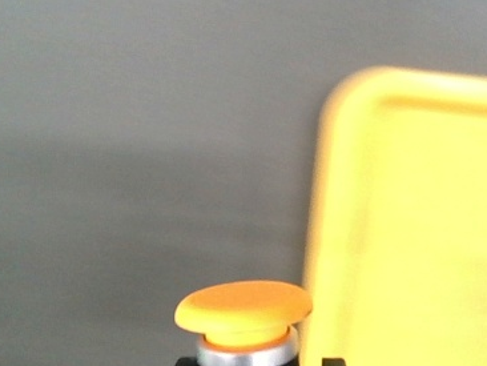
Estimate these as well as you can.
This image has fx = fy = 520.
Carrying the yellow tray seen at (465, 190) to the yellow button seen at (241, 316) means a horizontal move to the left in the frame.
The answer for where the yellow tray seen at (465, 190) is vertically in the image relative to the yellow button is up.
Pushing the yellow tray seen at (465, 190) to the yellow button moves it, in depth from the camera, closer
